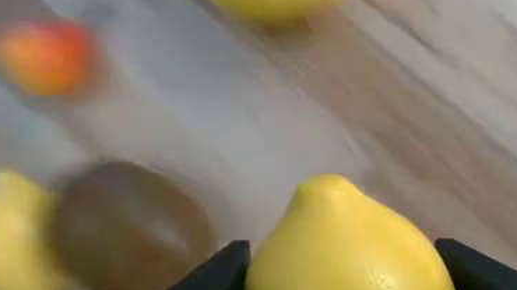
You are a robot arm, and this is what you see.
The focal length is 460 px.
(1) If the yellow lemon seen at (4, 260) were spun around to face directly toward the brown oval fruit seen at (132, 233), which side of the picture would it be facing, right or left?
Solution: Right
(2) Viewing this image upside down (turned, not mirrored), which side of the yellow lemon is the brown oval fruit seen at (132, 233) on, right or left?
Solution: Left
